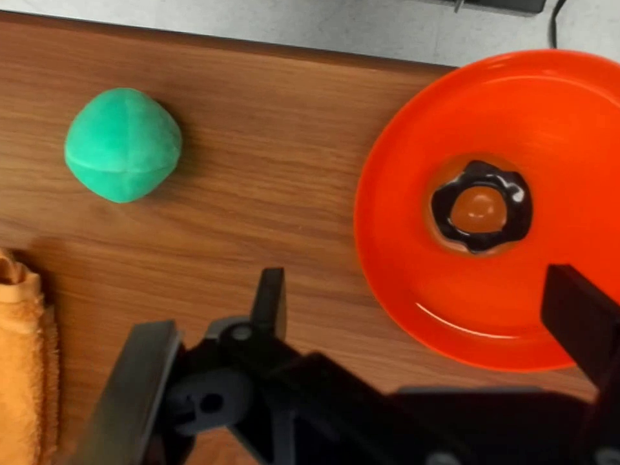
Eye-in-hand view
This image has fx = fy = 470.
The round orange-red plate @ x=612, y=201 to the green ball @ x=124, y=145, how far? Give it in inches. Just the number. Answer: 10.6
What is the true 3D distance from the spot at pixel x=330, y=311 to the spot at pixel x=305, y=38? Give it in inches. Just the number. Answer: 33.8
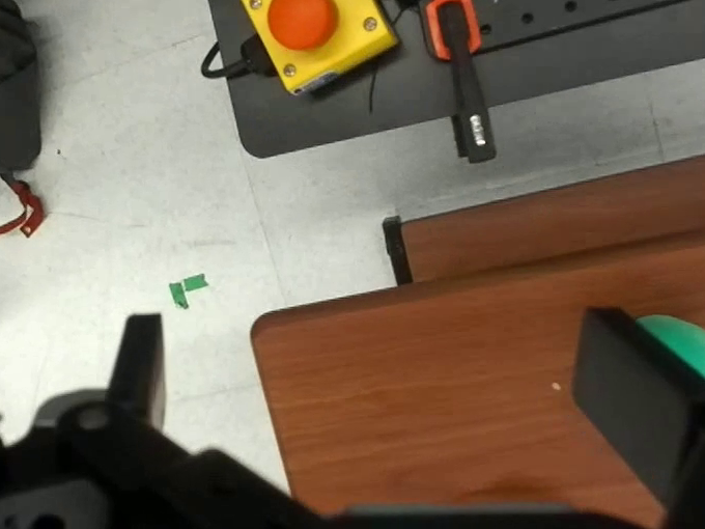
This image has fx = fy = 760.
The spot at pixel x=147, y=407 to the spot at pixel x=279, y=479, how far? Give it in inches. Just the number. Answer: 54.4
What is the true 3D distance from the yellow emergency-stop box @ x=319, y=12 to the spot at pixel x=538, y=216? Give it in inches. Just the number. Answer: 33.5
